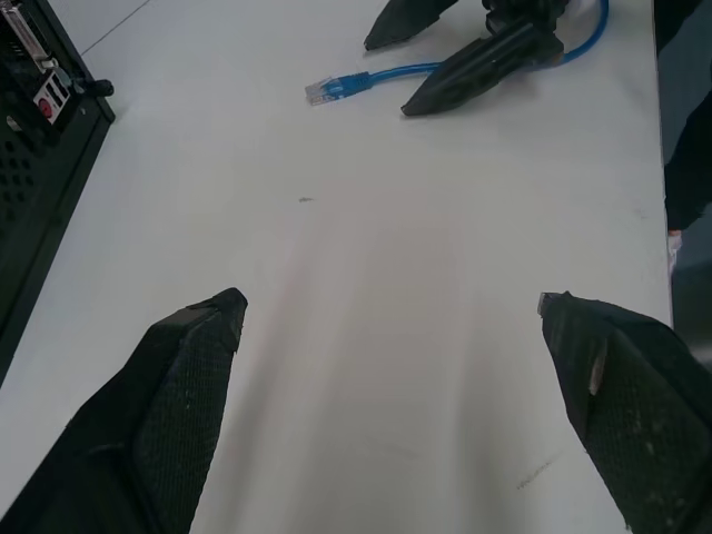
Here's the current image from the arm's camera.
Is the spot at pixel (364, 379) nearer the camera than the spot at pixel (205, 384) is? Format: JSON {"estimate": false}
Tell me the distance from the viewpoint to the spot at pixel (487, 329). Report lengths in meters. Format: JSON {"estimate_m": 0.172}
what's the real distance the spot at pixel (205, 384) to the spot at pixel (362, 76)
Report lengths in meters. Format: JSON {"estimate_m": 0.229}
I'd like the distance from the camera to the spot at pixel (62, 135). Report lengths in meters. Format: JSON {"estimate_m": 0.223}
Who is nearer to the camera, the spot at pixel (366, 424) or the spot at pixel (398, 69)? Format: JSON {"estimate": "spot at pixel (366, 424)"}
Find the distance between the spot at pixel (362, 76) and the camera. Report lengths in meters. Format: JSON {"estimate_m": 0.259}
